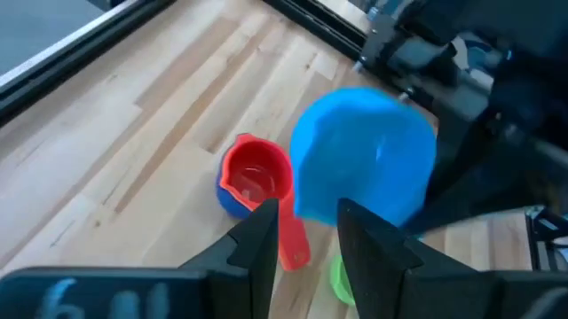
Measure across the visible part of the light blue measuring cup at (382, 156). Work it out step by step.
Real span ≈ 7.1 cm
Endpoints: (290, 156), (435, 156)
Span in pixels = 435 - 290 = 145 px
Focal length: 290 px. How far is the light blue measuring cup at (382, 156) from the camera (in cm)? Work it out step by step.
Distance = focal length · real span / span in pixels = 290 · 7.1 / 145 = 14.2 cm
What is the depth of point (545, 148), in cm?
12.7
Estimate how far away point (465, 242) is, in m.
0.453
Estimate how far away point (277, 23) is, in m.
0.521
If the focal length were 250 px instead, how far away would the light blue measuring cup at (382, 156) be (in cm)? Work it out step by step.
Distance = focal length · real span / span in pixels = 250 · 7.1 / 145 = 12.2 cm
